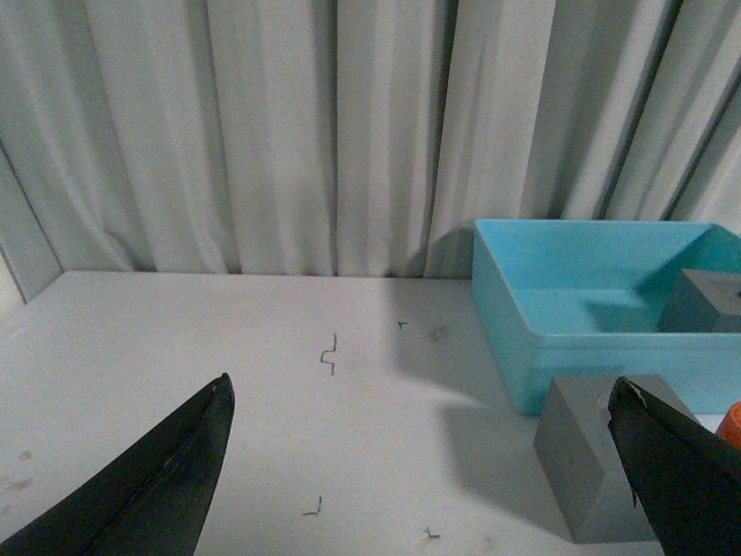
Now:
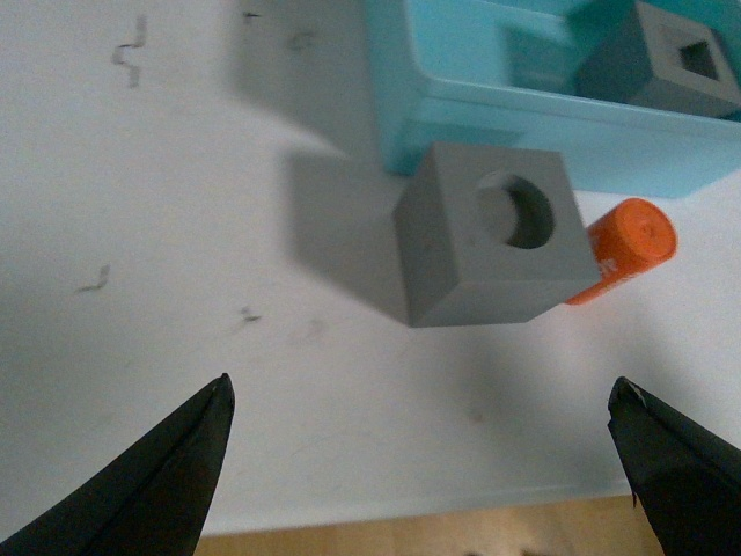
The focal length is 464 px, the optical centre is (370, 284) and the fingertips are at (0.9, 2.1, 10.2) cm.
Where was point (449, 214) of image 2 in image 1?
[581, 424]
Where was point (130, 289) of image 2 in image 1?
[338, 513]
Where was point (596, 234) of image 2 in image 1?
[722, 437]
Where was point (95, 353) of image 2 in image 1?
out of view
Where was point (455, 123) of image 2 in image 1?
[567, 365]
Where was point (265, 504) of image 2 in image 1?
out of view
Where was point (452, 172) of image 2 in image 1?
[574, 395]
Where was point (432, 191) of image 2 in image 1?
[563, 413]
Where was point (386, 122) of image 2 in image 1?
[511, 377]
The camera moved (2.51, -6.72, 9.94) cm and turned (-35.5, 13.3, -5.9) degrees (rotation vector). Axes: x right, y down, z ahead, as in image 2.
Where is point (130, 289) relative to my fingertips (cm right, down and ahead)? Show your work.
Match in image 1: (338, 513)
Lens distortion: small
Corrected for the turn = (338, 513) rotated by (35.5, -13.3, 5.9) degrees = (223, 201)
Disparity in x = 223 − 130 = 93 px
Pixels from centre = 223 − 370 = -147 px
Depth = (focal length × move right − pixels from centre × move ahead) / disparity = (464 × 2.51 − (-147) × 9.94) / 93 = (1164.64 − (-1461.18)) / 93 = 2625.82 / 93 = 28.2 cm
Right of the camera = (x − centre x) × depth / focal length = (130 − 370) × 28.2 / 464 = -14.6 cm
Down from the camera = (y − centre y) × depth / focal length = (289 − 284) × 28.2 / 464 = 0.3 cm
Offset = (right, down, depth) − fingertips = (-14.6, 0.3, 28.2) − (0.9, 2.1, 10.2) = (-15.5, -1.8, 18.0) cm
Between the fingers? no
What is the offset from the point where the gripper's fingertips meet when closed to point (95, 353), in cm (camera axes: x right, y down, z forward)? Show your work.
Match in image 1: out of view, so can't triangulate
Depth by eye ≈ 25.5 cm
Right of the camera ≈ -15.3 cm
Down from the camera ≈ 3.8 cm
Offset = (right, down, depth) − fingertips = (-15.3, 3.8, 25.5) − (0.9, 2.1, 10.2) = (-16.2, 1.7, 15.3) cm
Between the fingers? no
